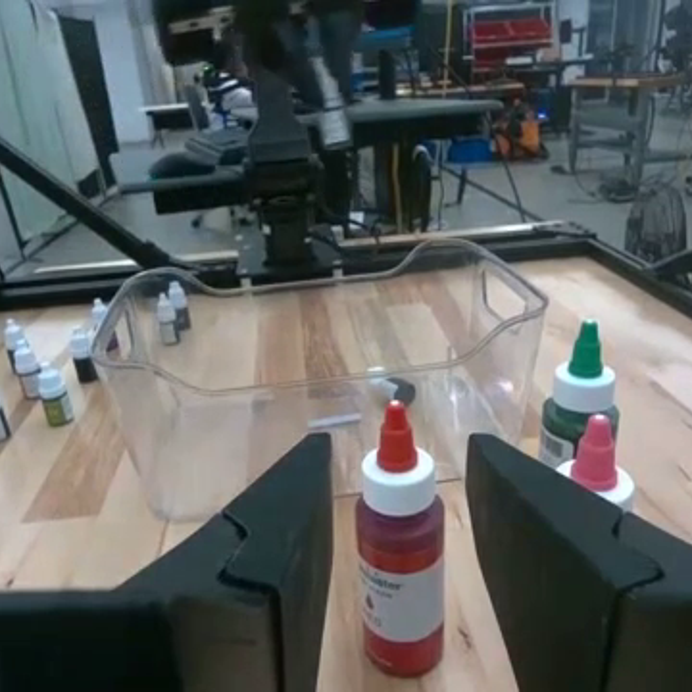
**Question:** Which way does the red bottle at (x=400, y=510) slide in the picture if it's pulled away from the green bottle at (x=583, y=381), left or right? Answer in JSON.
**Answer:** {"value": "left"}

**Question:** If you flipped this picture across its vertical axis, on which side of the green bottle at (x=583, y=381) would the red bottle at (x=400, y=510) be: left or right? Answer in JSON.
**Answer:** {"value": "right"}

